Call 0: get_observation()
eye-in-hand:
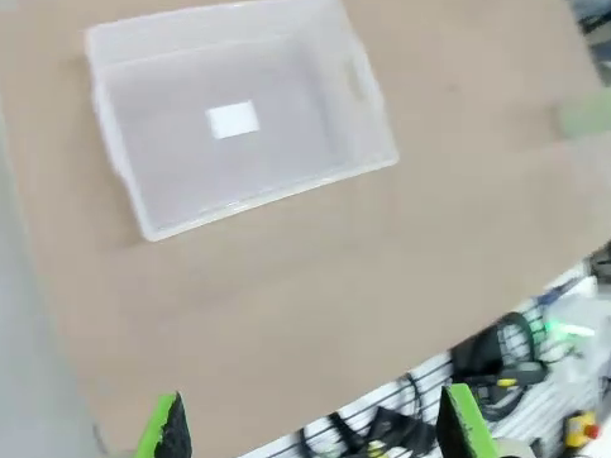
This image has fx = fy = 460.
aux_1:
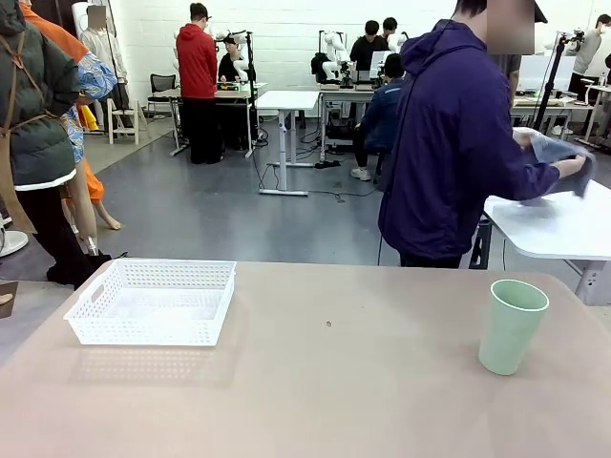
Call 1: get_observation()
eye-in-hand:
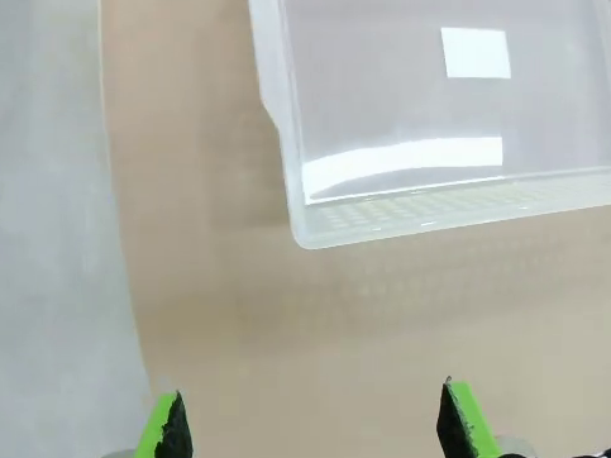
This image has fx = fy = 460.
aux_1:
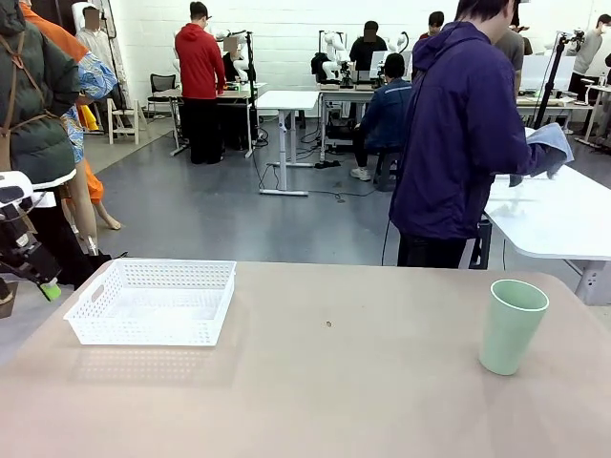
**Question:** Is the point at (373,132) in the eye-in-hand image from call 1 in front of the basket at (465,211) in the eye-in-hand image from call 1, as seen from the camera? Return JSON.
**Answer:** {"result": false}

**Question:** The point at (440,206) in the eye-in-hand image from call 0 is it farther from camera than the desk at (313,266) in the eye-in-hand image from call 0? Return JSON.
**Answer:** {"result": true}

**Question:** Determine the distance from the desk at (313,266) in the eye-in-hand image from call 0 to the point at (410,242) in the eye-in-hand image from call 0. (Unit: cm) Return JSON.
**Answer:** {"result_cm": 14.5}

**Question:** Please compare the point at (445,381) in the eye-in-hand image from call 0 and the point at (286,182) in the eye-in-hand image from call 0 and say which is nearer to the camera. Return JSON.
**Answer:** {"result": "point at (286,182) in the eye-in-hand image from call 0"}

